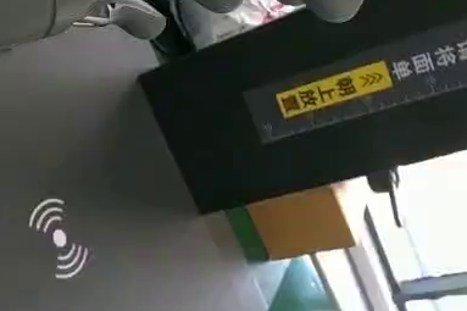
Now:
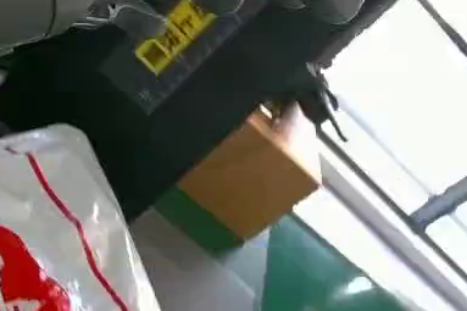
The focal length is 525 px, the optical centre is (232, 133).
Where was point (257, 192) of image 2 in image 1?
[301, 224]
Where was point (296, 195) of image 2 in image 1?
[332, 245]
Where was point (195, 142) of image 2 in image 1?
[288, 178]
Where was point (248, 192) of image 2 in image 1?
[293, 220]
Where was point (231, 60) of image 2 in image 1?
[347, 134]
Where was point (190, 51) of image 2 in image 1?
[320, 114]
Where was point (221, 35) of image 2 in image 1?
[349, 114]
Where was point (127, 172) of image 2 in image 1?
[222, 175]
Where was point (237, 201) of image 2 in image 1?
[281, 224]
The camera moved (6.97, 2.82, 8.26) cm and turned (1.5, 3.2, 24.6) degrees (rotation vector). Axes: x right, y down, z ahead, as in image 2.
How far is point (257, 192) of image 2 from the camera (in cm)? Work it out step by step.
Same point in image 1: (301, 224)
Lens distortion: small
Corrected for the turn = (301, 224) rotated by (-1.5, -3.2, -24.6) degrees = (307, 206)
Shift in x = 307 - 257 = 50 px
Pixels from centre = 307 - 232 = 75 px
Depth = (focal length * move right - pixels from centre * move ahead) / shift = (525 * 6.97 - 75 * 8.26) / 50 = (3659.25 - 619.5) / 50 = 3039.75 / 50 = 60.8 cm
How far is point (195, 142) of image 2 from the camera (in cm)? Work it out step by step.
Same point in image 1: (288, 178)
Lens distortion: small
Corrected for the turn = (288, 178) rotated by (-1.5, -3.2, -24.6) degrees = (276, 170)
Shift in x = 276 - 195 = 81 px
Pixels from centre = 276 - 232 = 44 px
Depth = (focal length * move right - pixels from centre * move ahead) / shift = (525 * 6.97 - 44 * 8.26) / 81 = (3659.25 - 363.44) / 81 = 3295.81 / 81 = 40.7 cm
